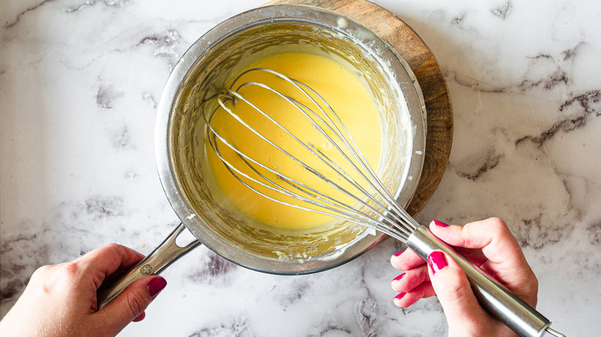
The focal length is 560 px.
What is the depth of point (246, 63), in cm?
42.6
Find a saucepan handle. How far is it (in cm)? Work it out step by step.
Location: (146, 266)
Edges: (98, 300), (196, 240)
Size in pixels = sqrt((196 - 98)^2 + (300 - 240)^2) = 115 px
Physical size: about 7.6 cm
Distance from the camera = focal length * physical size / size in pixels = 560 * 7.6 / 115 = 37.0 cm
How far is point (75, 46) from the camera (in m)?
0.450
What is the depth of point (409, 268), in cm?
40.2
